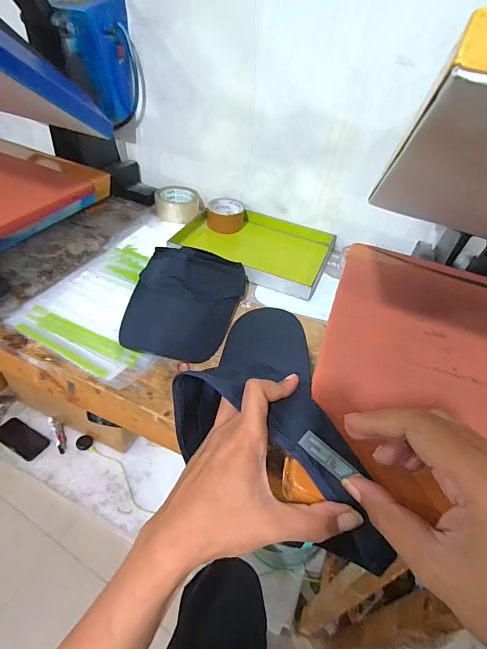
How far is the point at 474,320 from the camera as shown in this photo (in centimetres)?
43.5

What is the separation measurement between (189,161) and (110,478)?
0.905 metres

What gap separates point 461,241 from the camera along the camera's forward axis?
546 millimetres

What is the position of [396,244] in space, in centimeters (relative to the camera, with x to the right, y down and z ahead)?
(32.3, -17.0, 74.9)

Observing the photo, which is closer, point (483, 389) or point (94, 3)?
point (483, 389)

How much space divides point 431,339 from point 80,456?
1.061 m

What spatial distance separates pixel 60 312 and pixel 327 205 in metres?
0.563

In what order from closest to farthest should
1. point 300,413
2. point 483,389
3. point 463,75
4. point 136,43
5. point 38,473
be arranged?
point 463,75
point 300,413
point 483,389
point 136,43
point 38,473

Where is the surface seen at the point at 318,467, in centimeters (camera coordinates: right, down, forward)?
(5.6, 10.8, 26.8)

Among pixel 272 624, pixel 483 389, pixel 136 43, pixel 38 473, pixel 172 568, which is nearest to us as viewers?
pixel 172 568

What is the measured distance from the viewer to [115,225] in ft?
2.622

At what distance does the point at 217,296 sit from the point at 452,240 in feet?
1.298

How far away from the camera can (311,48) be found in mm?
579

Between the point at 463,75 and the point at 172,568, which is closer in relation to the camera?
the point at 463,75

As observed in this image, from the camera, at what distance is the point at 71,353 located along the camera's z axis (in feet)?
1.654

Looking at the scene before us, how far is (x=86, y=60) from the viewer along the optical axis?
2.095ft

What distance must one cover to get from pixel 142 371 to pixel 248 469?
0.871 feet

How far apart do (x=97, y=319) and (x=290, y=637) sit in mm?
890

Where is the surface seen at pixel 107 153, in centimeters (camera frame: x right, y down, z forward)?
(-30.0, -37.6, 77.6)

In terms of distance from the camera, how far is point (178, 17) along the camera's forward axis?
2.052 feet

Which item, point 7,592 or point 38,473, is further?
point 38,473

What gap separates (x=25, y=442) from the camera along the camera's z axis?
3.573 feet

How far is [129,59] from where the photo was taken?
0.693 m
